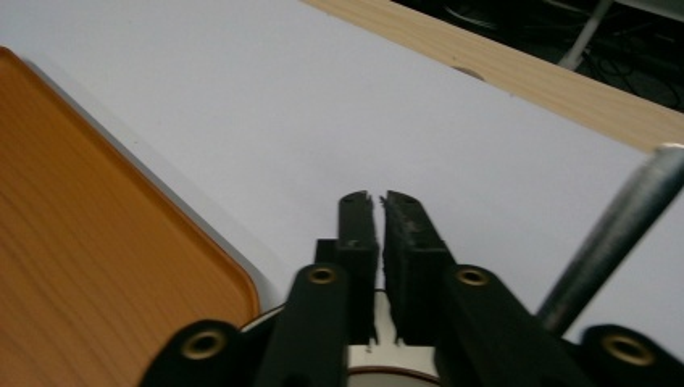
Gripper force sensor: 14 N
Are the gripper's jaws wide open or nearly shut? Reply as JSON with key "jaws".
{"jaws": "nearly shut"}
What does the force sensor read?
The gripper force sensor reads 14 N.
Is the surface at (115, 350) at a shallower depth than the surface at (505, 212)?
Yes.
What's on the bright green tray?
The tray is orange-brown, not green; its visible part is empty.
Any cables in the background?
Yes, at the top right.
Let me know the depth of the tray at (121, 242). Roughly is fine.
21 cm.
